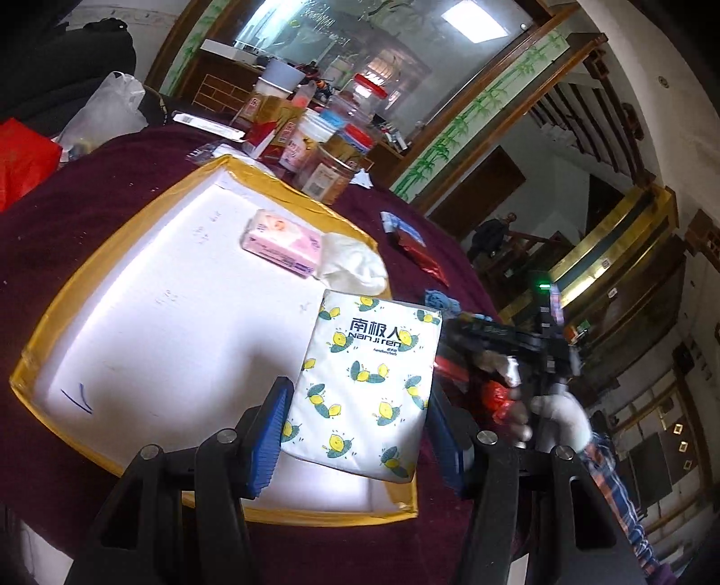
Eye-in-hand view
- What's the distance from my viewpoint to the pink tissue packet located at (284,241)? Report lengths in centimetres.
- 24.8 centimetres.
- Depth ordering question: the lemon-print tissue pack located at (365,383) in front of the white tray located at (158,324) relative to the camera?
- Yes.
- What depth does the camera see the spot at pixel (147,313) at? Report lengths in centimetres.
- 14.5 centimetres.
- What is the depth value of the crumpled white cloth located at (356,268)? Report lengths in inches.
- 11.1 inches.
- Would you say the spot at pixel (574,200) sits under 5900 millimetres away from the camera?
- Yes.
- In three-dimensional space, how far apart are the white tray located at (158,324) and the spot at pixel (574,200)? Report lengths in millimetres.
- 5840 millimetres.
